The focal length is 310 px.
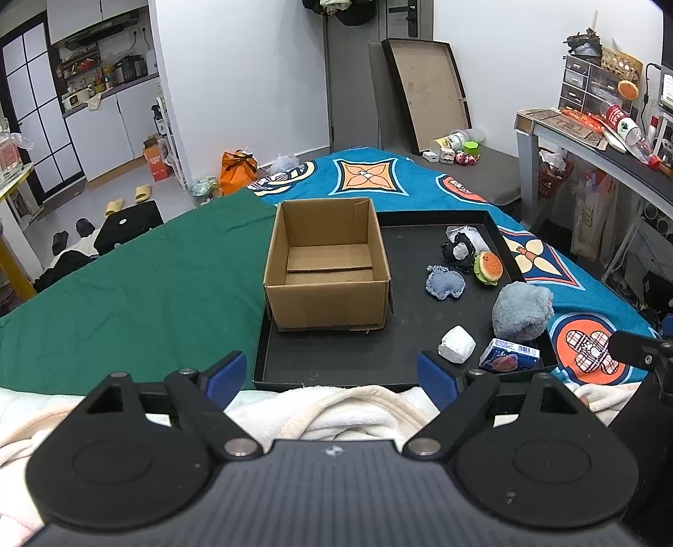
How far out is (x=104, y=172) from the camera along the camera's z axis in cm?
196.5

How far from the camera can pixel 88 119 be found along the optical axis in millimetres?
1617

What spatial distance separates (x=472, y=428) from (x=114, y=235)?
1332mm

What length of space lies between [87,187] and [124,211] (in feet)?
5.075

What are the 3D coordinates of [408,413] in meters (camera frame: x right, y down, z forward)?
(0.076, 0.134, 0.290)

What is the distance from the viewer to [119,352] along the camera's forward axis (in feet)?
1.343

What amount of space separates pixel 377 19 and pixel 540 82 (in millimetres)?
791

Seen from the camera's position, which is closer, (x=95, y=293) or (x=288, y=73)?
(x=95, y=293)

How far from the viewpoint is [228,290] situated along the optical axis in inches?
19.41

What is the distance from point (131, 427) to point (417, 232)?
548 millimetres

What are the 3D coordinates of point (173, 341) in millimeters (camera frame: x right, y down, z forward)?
(-240, 92, 423)

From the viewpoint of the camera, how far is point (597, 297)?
0.409 metres

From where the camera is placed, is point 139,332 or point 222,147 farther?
point 222,147

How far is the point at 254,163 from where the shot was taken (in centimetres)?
142.7

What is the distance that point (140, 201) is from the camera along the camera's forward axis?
5.297ft

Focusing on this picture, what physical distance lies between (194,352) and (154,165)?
1.889 metres

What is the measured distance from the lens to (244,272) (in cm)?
51.9

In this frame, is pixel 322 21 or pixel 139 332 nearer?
pixel 139 332

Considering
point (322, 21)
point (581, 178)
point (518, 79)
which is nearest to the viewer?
point (581, 178)

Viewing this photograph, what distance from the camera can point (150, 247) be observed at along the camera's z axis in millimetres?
595

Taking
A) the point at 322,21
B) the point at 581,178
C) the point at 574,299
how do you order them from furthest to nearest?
the point at 322,21 > the point at 581,178 > the point at 574,299

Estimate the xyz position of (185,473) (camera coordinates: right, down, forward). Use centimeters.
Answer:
(-2.8, 3.7, 4.7)

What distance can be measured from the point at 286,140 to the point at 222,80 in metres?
0.515
